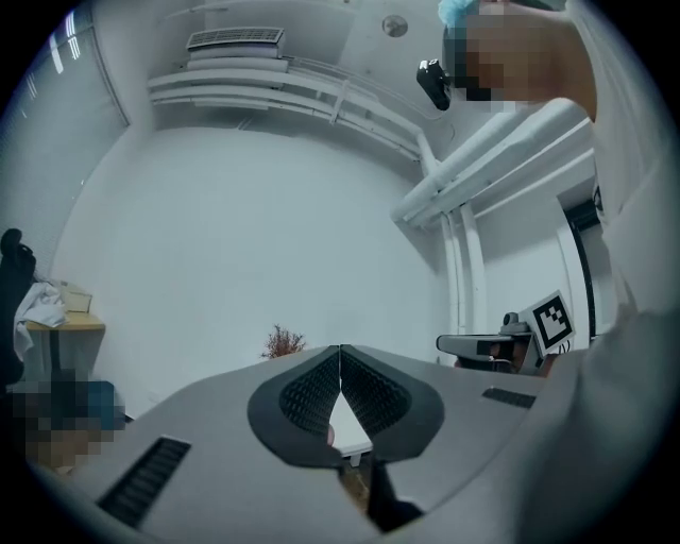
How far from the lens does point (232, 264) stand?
0.84 meters

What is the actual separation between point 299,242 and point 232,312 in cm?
58.3

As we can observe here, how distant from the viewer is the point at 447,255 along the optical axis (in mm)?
1090

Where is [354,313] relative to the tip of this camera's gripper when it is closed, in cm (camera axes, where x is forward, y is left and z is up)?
(91.7, -9.4, -23.6)

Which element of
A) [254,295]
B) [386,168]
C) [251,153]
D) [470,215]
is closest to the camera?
[254,295]

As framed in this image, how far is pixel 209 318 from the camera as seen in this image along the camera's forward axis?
2.417 ft

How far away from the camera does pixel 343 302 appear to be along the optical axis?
1.02 meters

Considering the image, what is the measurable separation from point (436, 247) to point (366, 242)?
0.82 m

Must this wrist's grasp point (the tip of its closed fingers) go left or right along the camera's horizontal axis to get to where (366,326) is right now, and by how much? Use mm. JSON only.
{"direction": "right", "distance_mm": 174}

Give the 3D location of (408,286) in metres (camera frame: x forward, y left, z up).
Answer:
(1.233, -0.564, -0.133)

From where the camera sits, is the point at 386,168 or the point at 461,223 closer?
the point at 461,223

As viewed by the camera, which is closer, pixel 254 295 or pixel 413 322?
pixel 254 295

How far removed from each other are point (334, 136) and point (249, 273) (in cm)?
158.8

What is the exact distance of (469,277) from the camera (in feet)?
3.07

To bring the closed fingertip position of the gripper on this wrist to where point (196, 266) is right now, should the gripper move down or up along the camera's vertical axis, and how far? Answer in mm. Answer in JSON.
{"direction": "up", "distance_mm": 75}

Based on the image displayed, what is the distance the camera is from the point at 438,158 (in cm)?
129.5

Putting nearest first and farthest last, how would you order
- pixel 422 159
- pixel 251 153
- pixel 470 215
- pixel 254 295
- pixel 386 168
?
1. pixel 254 295
2. pixel 470 215
3. pixel 251 153
4. pixel 422 159
5. pixel 386 168

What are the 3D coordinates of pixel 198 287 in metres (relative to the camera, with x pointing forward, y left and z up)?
(0.748, 0.808, -0.101)

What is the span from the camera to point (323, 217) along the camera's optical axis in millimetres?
1117

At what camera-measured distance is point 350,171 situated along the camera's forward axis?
52.14 inches

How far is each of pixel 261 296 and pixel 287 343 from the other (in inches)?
11.94

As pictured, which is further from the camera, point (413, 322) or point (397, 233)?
point (397, 233)

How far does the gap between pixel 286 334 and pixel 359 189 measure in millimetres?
1247

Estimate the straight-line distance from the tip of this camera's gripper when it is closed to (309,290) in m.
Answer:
0.88

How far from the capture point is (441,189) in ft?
3.54

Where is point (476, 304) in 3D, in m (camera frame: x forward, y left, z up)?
(0.799, -0.846, -0.213)

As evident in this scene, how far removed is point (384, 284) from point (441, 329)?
707mm
